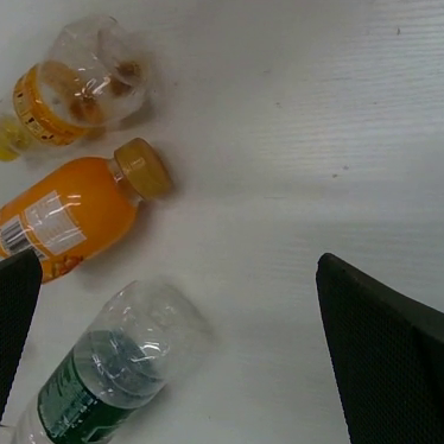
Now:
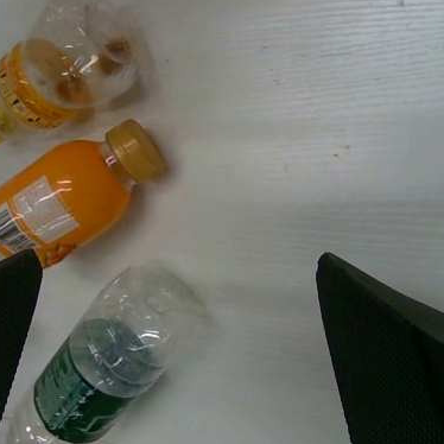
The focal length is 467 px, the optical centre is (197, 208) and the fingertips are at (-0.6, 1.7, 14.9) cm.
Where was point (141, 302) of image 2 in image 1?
[144, 314]
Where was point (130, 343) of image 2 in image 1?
[132, 354]
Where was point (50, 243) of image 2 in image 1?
[58, 255]
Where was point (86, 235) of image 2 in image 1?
[92, 248]
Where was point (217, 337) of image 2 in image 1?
[219, 353]
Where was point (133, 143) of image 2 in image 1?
[140, 160]
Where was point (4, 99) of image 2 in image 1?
[20, 117]
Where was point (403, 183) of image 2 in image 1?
[400, 203]
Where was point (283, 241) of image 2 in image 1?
[285, 259]
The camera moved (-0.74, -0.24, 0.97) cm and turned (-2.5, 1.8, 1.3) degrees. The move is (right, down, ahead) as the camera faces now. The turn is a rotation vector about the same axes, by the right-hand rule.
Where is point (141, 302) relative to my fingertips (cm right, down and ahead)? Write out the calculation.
In image 1: (144, 314)
Lens distortion: small
With the camera's turn undone = (144, 314) rotated by (2.5, -1.8, -1.3) degrees = (132, 294)
Shift in x = 132 - 141 = -9 px, too small to triangulate
Depth by eye ≈ 30.1 cm
Right of the camera = (x - centre x) * depth / focal length = (141 - 197) * 30.1 / 467 = -3.6 cm
Down from the camera = (y - centre y) * depth / focal length = (302 - 208) * 30.1 / 467 = 6.1 cm
Offset = (right, down, depth) - fingertips = (-3.6, 6.1, 30.1) - (-0.6, 1.7, 14.9) = (-3.0, 4.4, 15.2) cm
Is that point where the fingertips would close? no
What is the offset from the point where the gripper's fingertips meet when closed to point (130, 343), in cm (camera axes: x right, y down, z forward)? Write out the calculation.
In image 1: (132, 354)
Lens distortion: small
With the camera's turn undone = (132, 354) rotated by (2.5, -1.8, -1.3) degrees = (121, 334)
Shift in x = 121 - 130 = -9 px, too small to triangulate
Depth by eye ≈ 29.1 cm
Right of the camera = (x - centre x) * depth / focal length = (130 - 197) * 29.1 / 467 = -4.2 cm
Down from the camera = (y - centre y) * depth / focal length = (343 - 208) * 29.1 / 467 = 8.4 cm
Offset = (right, down, depth) - fingertips = (-4.2, 8.4, 29.1) - (-0.6, 1.7, 14.9) = (-3.6, 6.7, 14.2) cm
Is that point where the fingertips would close? no
